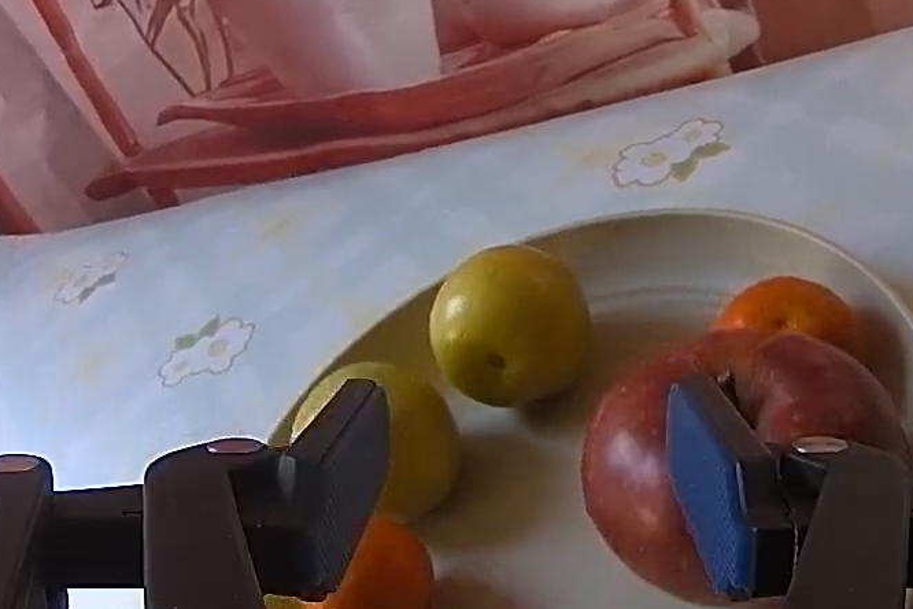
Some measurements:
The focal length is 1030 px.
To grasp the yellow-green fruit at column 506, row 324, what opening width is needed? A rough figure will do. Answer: about 4cm
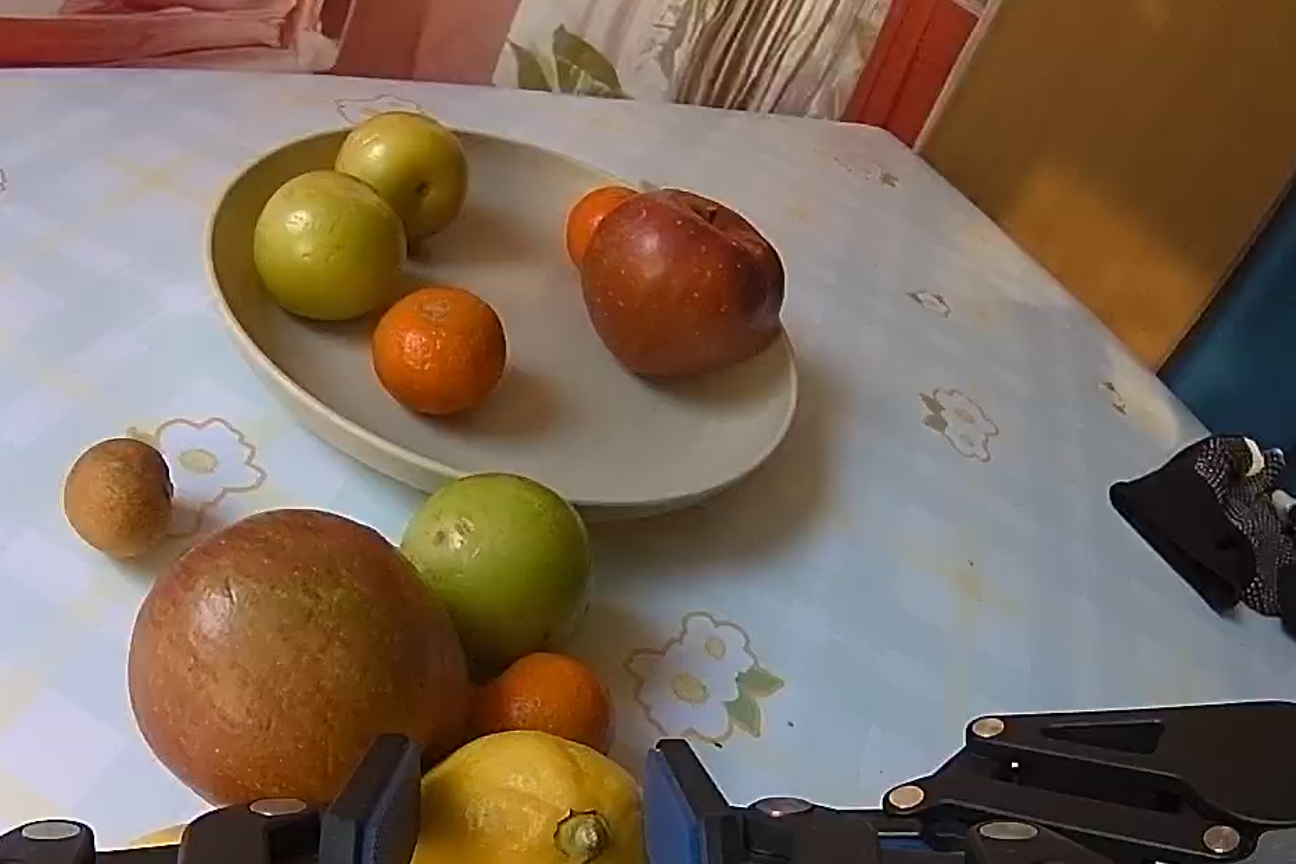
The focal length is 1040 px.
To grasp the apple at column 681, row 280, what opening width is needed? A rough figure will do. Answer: about 6cm
